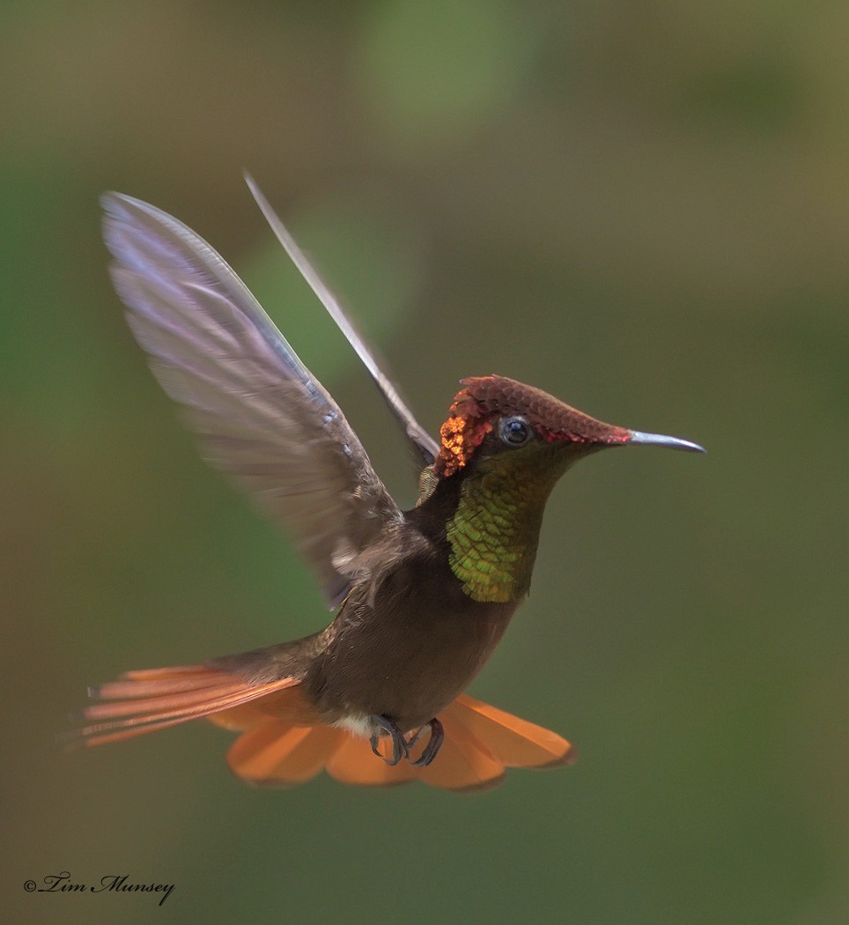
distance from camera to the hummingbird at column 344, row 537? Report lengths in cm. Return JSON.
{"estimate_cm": 21.1}

